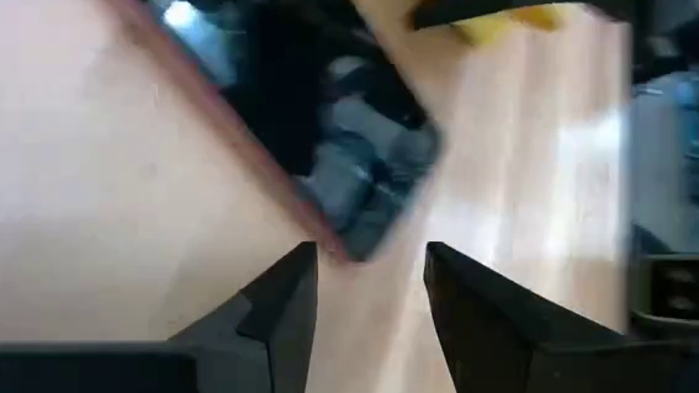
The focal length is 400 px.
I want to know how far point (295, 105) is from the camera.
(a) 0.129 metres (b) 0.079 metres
a
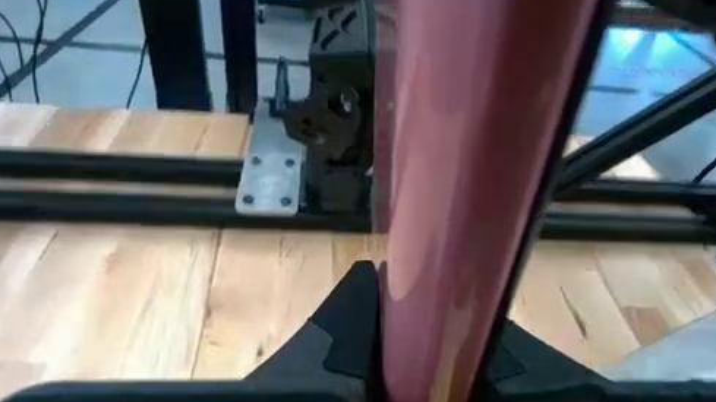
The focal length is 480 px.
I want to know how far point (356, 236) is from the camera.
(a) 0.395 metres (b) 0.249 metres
a
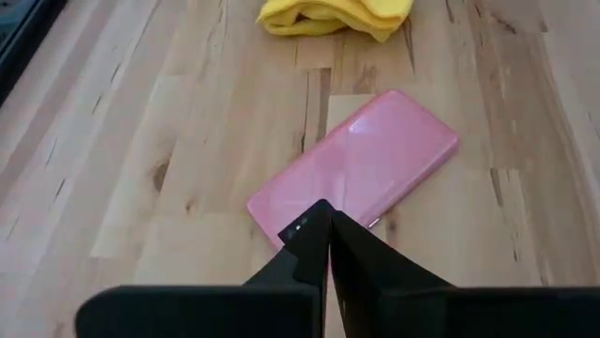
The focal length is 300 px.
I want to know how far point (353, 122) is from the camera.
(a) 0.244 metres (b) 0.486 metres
a
